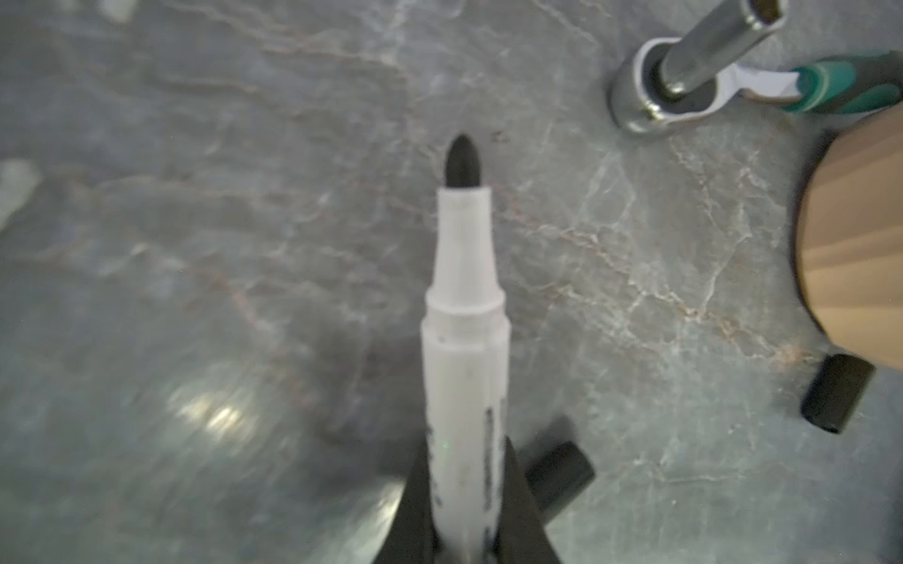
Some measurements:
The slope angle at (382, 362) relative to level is 0°.
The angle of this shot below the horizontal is 74°.
